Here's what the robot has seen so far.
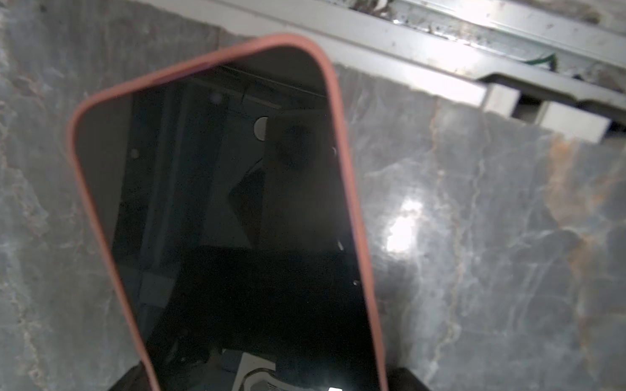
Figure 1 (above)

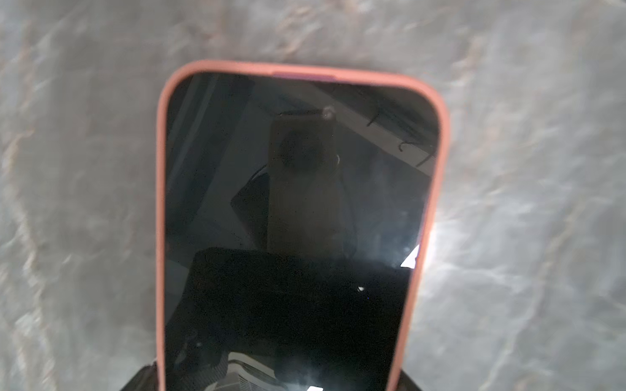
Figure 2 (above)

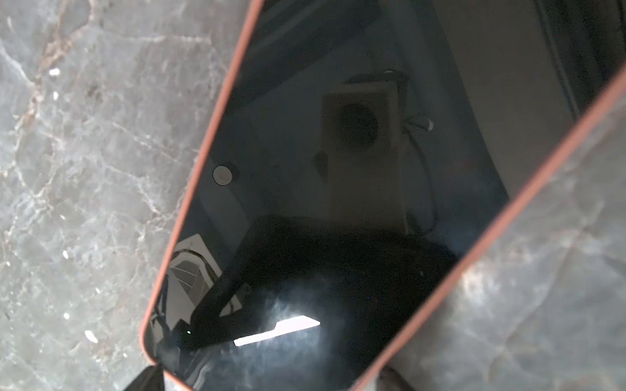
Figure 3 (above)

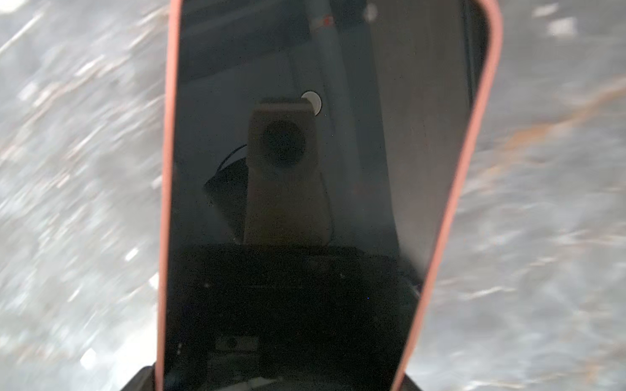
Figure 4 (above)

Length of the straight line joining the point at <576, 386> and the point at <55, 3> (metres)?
About 0.231 m.

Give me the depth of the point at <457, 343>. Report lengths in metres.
About 0.116 m.

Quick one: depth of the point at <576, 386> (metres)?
About 0.121 m.

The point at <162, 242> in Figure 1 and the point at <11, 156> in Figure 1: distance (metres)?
About 0.058 m.

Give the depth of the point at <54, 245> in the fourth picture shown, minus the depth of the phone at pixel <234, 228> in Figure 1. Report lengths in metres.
0.021 m.

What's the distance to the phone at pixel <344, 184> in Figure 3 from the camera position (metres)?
About 0.085 m.

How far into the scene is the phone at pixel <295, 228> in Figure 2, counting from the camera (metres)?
About 0.086 m.

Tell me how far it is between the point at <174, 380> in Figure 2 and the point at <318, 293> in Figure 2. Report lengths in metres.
About 0.060 m.

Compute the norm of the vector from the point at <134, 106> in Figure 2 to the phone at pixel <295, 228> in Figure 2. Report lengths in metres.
About 0.060 m.

